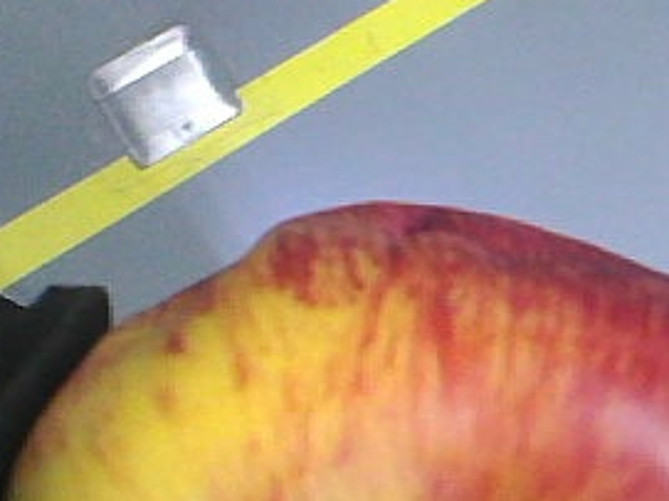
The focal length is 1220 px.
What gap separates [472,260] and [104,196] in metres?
1.10

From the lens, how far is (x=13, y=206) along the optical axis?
3.838 ft

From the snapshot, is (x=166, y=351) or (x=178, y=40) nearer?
(x=166, y=351)

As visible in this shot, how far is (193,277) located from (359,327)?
1062 mm

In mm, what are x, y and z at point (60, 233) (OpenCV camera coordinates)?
(-251, -18, 1160)

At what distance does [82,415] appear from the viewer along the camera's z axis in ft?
0.31

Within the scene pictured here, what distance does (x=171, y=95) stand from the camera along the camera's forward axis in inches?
47.14

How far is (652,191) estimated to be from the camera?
116.2cm

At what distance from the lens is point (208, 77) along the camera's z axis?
3.951 feet

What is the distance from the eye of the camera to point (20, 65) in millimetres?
1213

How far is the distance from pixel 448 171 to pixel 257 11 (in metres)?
0.26

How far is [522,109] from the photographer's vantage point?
3.902 ft

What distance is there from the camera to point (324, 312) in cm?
9.3

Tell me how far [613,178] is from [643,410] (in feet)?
3.64

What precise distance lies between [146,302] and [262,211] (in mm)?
133

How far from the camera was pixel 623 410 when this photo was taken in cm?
8.8

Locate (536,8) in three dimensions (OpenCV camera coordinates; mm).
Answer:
(207, -248, 1223)

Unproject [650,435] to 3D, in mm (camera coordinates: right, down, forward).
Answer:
(22, 13, 87)

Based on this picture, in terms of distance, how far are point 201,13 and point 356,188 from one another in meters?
0.25

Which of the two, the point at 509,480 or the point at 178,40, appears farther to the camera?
the point at 178,40
